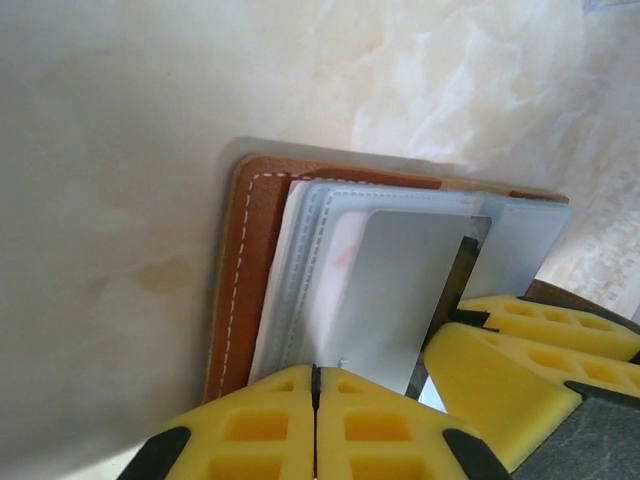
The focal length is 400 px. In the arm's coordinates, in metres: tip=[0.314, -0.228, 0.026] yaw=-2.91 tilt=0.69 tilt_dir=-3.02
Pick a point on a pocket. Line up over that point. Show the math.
Pocket: at (389, 290)
Spot straight below the gripper: (288, 359)
Offset right in the image: about 0.023 m
Offset up in the image: about 0.018 m
Image right, in the arm's axes = (cos(yaw), sin(yaw)) = (cos(-2.91), sin(-2.91)) = (-0.973, -0.230)
Image up, in the arm's axes = (-sin(yaw), cos(yaw)) = (0.230, -0.973)
Move = offset right * image right + offset up * image up = 0.023 * (-0.973, -0.230) + 0.018 * (0.230, -0.973) = (-0.018, -0.023) m
Target = tip + move = (0.314, -0.228) + (-0.018, -0.023) = (0.296, -0.251) m
Distance to move = sqrt((-0.018)^2 + (-0.023)^2) = 0.029 m
Lined up before moving (within 0.02 m)? 0.029 >= 0.02, so no
